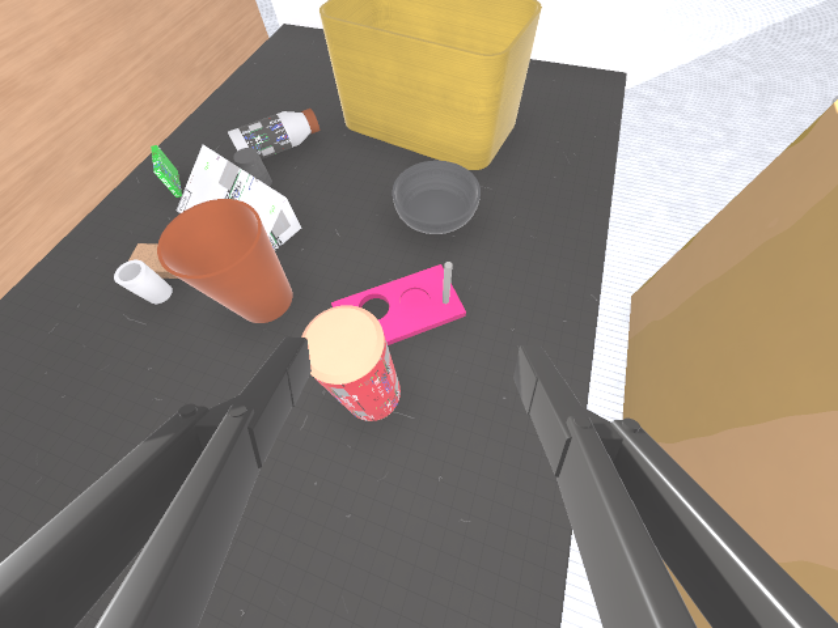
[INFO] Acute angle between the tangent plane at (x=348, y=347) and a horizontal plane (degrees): 0
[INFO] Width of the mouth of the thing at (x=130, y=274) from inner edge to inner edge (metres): 0.022
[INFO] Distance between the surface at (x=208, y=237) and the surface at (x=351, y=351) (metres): 0.221
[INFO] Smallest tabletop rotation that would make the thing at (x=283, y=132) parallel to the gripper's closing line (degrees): 32
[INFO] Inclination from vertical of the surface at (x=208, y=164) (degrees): 57
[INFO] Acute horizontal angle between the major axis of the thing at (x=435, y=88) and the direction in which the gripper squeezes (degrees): 27
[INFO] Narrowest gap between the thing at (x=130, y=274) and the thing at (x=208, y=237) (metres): 0.074
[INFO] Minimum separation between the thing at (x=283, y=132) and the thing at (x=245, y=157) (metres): 0.017
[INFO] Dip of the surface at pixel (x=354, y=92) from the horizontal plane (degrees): 90
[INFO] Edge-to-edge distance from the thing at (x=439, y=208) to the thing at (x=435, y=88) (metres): 0.039
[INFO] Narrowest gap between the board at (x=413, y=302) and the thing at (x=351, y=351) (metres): 0.015
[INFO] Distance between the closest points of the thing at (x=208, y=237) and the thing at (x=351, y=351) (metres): 0.098
